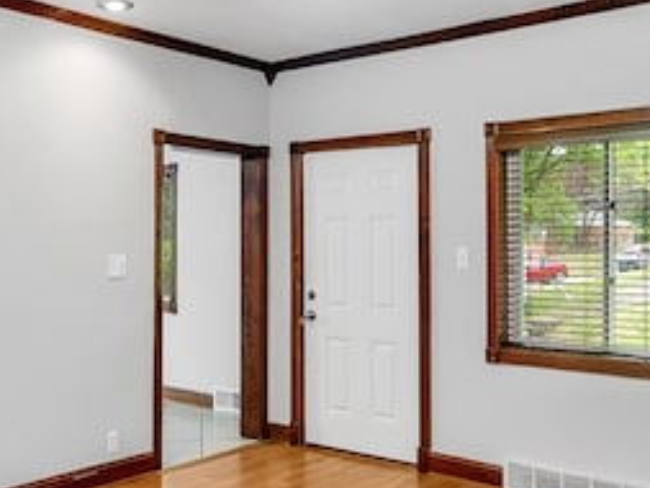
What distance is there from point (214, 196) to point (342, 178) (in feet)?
4.29

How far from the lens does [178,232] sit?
6534 mm

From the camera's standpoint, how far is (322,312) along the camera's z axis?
5270 millimetres

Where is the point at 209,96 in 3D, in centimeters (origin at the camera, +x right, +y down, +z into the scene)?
(-74, -93, 501)

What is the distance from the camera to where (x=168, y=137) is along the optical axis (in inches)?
187

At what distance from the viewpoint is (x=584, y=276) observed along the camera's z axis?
4.42 meters

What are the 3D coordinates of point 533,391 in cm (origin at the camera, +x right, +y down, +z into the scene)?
(109, 79, 444)

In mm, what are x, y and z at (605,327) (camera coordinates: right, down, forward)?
(1430, 434, 4367)

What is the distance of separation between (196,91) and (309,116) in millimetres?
793

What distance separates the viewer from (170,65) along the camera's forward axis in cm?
475

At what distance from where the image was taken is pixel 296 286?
210 inches

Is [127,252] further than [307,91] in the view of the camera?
No

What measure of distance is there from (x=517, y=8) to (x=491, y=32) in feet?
0.79

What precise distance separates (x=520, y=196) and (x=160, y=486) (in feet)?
8.39

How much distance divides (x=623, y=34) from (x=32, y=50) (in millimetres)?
2969

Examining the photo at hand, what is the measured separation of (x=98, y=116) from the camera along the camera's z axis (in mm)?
4327

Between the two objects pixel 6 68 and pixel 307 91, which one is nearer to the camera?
pixel 6 68

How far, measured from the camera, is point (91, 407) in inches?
167

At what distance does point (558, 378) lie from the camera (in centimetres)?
436

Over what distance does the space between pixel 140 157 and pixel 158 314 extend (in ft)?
3.02
